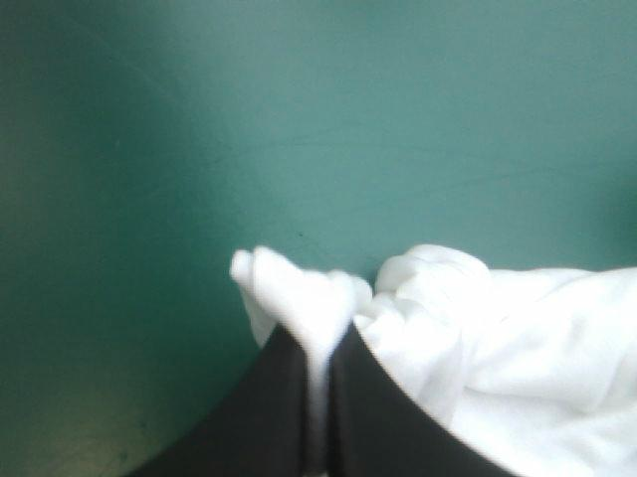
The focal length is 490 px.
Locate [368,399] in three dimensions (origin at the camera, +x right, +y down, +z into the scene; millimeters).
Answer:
(9, 29, 77)

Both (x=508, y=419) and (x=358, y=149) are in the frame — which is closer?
(x=508, y=419)

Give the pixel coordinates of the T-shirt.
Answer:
[299, 294]

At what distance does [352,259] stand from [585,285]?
10.1 centimetres

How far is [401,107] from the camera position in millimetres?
260

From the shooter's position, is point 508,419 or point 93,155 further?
point 93,155

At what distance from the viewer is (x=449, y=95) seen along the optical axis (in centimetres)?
26.2

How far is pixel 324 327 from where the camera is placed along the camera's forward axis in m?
0.103

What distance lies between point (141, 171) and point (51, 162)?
45 millimetres

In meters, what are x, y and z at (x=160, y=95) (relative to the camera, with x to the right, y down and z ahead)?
(-0.080, -0.062, 0.258)

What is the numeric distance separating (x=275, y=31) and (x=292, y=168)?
80 millimetres

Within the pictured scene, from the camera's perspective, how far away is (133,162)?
9.76 inches

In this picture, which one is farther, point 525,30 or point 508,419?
point 525,30

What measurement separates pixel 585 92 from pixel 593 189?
0.054 m

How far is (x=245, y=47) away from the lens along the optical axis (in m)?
0.266

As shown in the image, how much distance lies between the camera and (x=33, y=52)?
0.262m

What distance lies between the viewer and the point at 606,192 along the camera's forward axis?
0.252 m

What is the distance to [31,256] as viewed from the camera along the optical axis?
23.5cm
